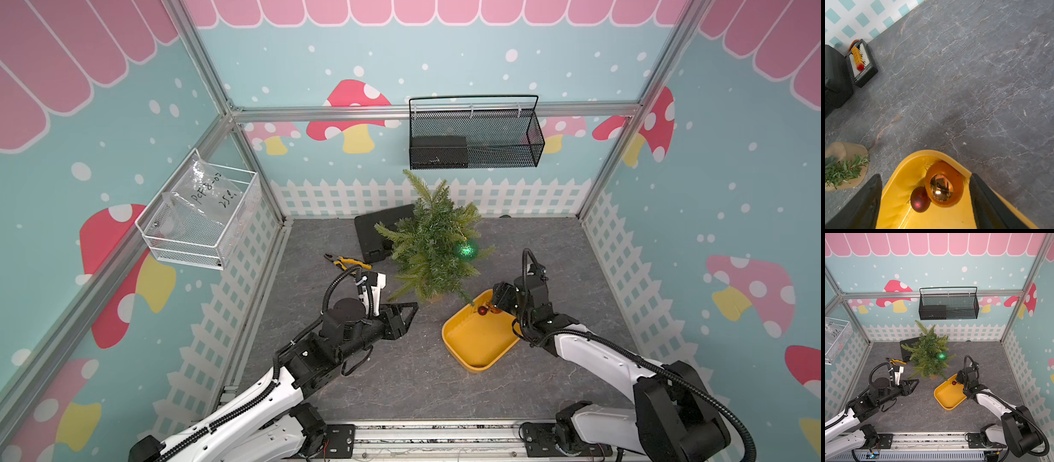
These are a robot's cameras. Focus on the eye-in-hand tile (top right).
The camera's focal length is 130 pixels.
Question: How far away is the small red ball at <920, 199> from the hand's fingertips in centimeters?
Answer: The fingertips are 9 centimetres from the small red ball at <920, 199>.

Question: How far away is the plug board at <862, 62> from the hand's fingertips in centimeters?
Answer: The fingertips are 36 centimetres from the plug board at <862, 62>.

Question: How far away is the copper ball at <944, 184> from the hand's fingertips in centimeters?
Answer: The fingertips are 6 centimetres from the copper ball at <944, 184>.

